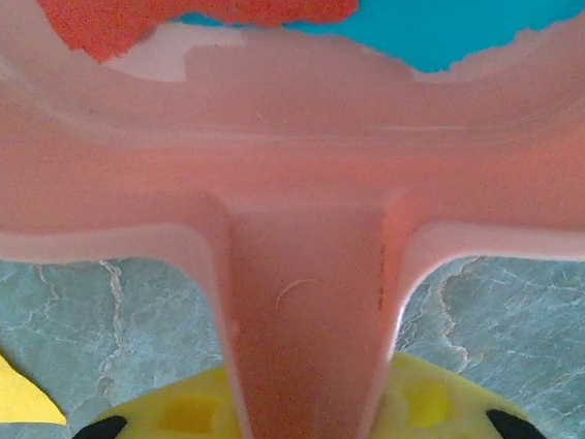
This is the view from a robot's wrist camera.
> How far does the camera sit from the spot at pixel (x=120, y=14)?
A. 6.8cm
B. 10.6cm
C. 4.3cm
A. 6.8cm
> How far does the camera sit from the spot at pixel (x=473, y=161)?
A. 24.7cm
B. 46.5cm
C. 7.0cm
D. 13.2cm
C. 7.0cm
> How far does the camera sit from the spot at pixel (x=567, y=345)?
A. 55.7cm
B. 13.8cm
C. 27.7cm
B. 13.8cm
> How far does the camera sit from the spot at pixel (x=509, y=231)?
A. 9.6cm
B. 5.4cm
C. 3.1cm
B. 5.4cm
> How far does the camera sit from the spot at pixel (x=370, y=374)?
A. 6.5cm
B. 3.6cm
A. 6.5cm
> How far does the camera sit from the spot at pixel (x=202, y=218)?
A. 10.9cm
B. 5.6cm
B. 5.6cm
